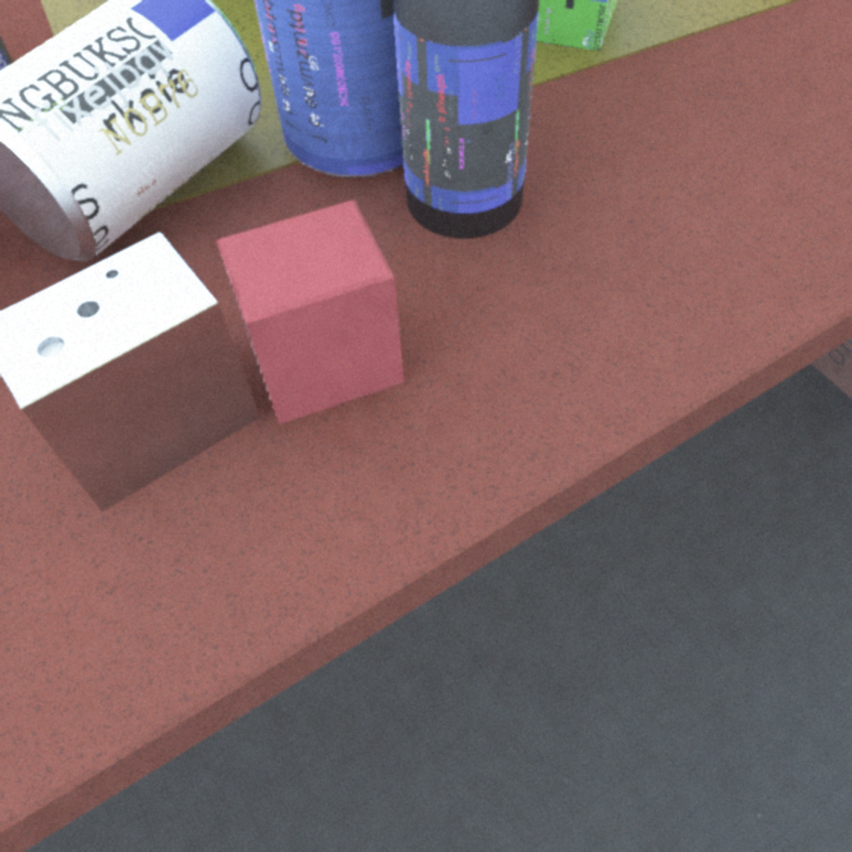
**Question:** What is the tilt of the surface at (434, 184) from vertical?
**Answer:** 0 degrees.

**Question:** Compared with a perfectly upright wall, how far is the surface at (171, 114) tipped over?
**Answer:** 21 degrees.

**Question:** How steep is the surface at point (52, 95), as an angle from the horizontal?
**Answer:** 22 degrees.

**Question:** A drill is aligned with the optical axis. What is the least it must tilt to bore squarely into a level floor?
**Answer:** 33 degrees.

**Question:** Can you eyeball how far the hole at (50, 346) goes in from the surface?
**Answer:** 3mm.

